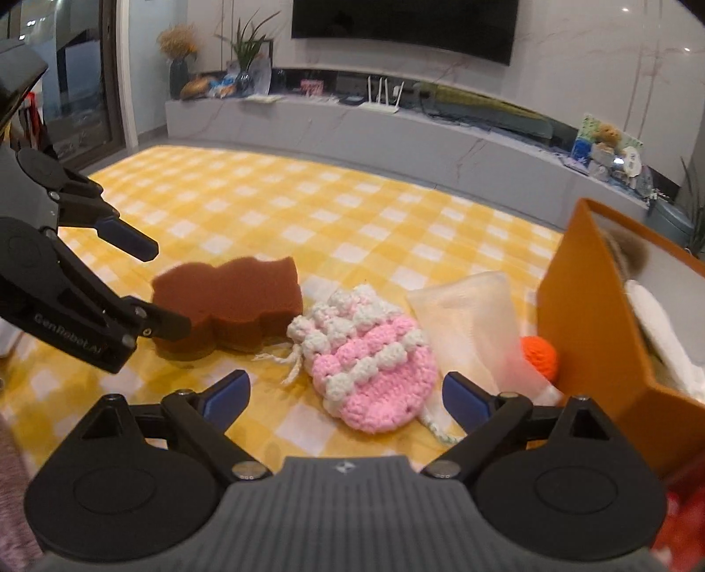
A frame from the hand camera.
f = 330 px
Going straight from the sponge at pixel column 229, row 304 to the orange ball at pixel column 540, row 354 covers 8 inches.
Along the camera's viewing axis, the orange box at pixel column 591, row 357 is 6 inches out.
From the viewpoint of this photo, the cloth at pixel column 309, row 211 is 15 inches away.
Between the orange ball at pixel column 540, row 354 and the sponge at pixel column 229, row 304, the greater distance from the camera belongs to the sponge.
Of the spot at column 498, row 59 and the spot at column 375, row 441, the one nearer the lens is the spot at column 375, row 441.
